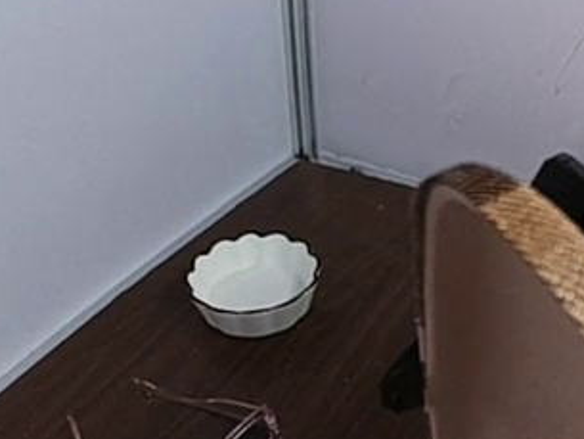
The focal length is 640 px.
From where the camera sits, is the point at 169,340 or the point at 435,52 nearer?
the point at 169,340

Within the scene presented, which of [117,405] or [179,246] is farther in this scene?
[179,246]

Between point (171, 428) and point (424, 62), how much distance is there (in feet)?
1.886

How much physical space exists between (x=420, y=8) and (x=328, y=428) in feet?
1.818

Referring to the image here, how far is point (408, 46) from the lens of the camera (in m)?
0.850

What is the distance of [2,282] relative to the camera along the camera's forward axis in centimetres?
62.3

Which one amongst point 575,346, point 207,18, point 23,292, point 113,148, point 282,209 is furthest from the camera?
point 282,209

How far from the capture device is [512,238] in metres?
0.074

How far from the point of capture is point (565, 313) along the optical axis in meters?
0.069

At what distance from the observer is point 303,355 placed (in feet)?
2.017

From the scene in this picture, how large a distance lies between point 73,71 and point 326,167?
0.419 meters

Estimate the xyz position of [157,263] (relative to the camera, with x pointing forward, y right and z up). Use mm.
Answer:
(772, -163, -52)

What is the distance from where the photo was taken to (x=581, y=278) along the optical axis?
6.8cm

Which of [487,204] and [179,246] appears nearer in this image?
[487,204]

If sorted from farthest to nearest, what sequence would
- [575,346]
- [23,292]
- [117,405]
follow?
[23,292], [117,405], [575,346]

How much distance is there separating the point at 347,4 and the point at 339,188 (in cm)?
26.2

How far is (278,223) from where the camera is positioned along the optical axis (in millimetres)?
827

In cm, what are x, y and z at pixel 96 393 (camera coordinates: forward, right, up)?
(59.6, -19.4, -16.5)

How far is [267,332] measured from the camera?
638 millimetres

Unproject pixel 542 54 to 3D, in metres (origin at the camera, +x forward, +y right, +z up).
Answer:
(0.739, 0.306, 0.208)

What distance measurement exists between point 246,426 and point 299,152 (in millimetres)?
596

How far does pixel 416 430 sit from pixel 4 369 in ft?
1.410

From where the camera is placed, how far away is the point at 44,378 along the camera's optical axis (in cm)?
61.8
